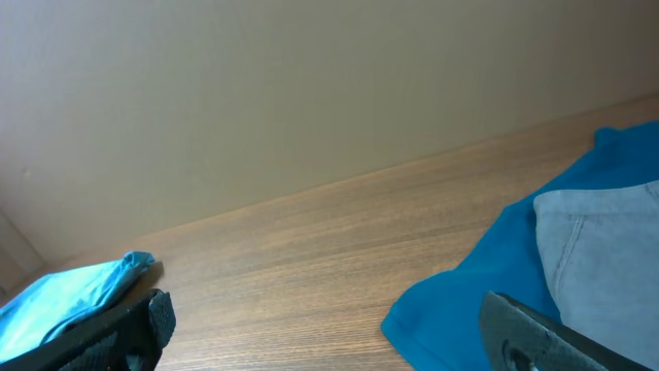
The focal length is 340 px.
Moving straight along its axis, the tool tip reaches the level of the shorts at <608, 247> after 143 mm.
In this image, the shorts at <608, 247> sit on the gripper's right.
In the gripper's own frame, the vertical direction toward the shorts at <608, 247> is down.
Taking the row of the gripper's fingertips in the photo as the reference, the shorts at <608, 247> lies above it.
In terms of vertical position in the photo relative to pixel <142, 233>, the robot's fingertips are further down.
